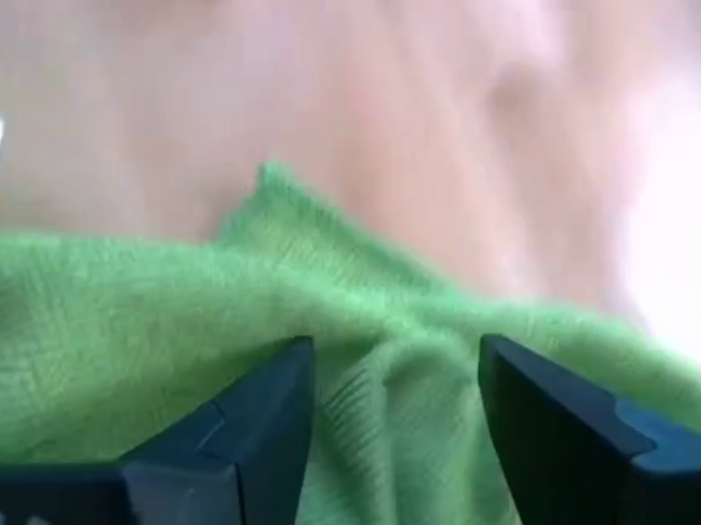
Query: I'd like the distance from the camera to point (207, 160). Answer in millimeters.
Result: 126
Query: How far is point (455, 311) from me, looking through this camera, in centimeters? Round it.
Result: 13
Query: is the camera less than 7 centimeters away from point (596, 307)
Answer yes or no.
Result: no
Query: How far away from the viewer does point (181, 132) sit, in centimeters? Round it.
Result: 13
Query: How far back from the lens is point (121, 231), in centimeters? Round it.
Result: 12
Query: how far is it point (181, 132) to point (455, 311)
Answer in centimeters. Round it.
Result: 8
